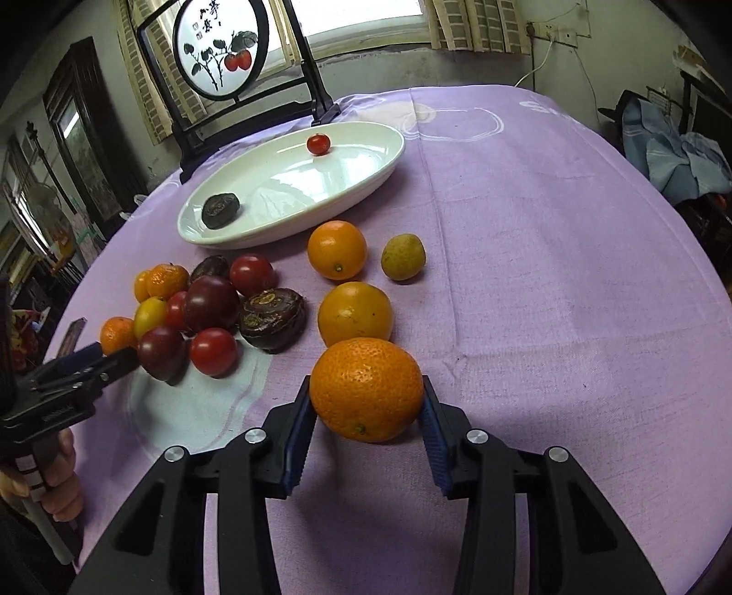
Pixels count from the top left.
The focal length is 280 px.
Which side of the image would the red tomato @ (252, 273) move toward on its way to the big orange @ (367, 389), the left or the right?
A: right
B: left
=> A
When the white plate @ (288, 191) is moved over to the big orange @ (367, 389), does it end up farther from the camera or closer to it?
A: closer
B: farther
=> A
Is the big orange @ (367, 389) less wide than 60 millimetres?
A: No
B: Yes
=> B
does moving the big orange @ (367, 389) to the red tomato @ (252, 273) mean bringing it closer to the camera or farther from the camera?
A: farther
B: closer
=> A
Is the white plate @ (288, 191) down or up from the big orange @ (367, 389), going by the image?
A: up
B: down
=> A
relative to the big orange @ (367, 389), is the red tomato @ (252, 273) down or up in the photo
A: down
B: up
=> B
